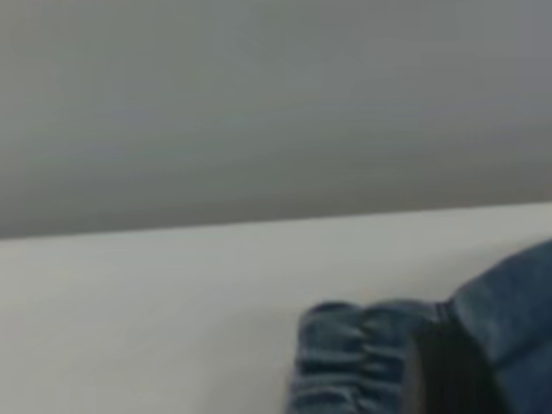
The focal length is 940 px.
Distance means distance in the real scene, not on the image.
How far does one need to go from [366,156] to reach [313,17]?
0.09m

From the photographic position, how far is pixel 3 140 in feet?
1.56

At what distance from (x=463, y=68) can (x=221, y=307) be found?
0.547 ft

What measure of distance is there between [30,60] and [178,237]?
4.32 inches

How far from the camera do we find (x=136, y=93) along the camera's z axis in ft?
1.51

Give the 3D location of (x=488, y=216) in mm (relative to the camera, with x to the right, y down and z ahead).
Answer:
(102, 4, 460)

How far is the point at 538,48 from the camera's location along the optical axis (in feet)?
1.50

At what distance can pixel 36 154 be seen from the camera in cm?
48.3

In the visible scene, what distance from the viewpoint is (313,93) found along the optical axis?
0.47 m

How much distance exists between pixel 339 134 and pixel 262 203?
0.06 meters

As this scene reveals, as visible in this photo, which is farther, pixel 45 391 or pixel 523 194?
pixel 523 194

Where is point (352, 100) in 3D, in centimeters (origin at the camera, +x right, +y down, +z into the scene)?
(3.8, -5.3, 47.2)

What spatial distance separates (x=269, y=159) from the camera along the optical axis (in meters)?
0.49

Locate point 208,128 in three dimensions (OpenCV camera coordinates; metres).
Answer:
(-0.034, -0.040, 0.479)

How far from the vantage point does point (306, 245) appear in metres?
0.45

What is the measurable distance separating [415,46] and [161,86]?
0.12m

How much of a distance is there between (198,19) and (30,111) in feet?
0.33

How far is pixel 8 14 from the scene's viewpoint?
422 mm

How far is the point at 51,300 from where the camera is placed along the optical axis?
42.2cm
